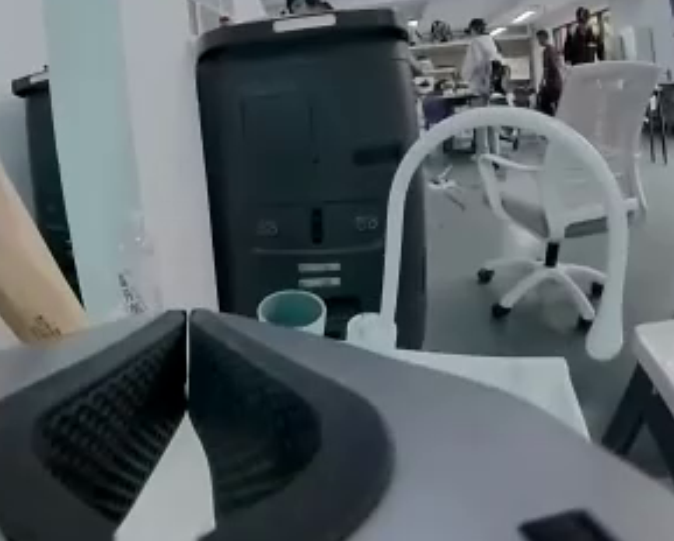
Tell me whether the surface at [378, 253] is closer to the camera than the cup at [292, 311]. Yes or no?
no

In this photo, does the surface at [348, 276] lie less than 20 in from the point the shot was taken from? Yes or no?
no

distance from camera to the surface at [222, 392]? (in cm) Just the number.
10

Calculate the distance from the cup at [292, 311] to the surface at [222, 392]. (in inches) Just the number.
14

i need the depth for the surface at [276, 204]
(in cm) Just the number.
79

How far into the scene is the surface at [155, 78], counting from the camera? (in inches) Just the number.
19

